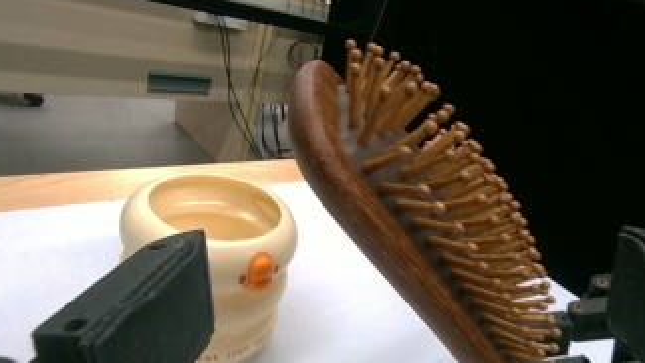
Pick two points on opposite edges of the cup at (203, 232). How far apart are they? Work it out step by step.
Physical span ≈ 12.1 cm
Opposite edges: (168, 177), (269, 334)
Apparent span = √((269 - 168)² + (334 - 177)²) = 187 px
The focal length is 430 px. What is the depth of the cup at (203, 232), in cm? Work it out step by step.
Depth = focal length · physical span / apparent span = 430 · 12.1 / 187 = 27.8 cm
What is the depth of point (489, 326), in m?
0.129
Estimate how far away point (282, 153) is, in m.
2.013
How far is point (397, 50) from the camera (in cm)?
146.4
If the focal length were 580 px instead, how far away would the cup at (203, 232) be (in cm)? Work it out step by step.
Depth = focal length · physical span / apparent span = 580 · 12.1 / 187 = 37.5 cm
